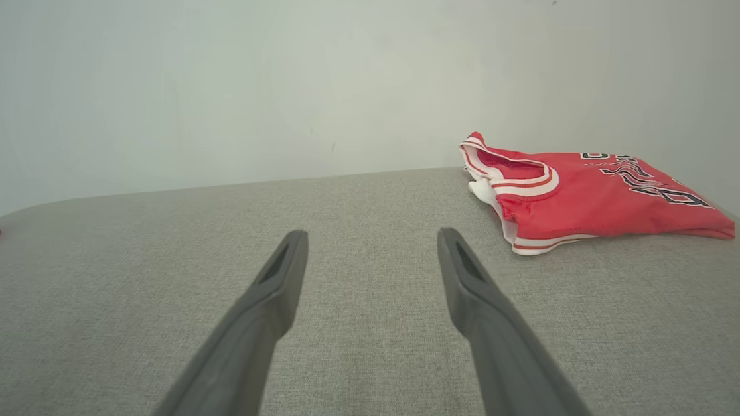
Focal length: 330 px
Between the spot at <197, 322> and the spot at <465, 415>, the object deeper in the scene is the spot at <197, 322>.
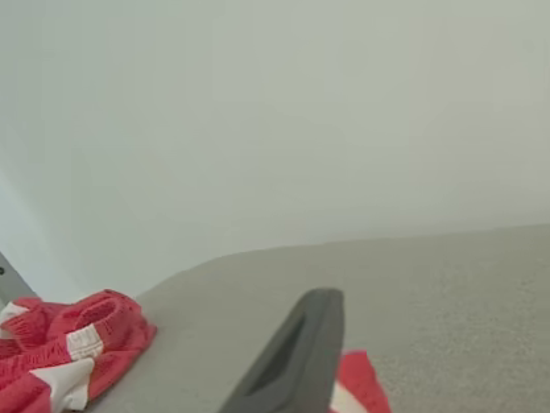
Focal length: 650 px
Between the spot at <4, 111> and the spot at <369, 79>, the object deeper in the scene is the spot at <4, 111>.
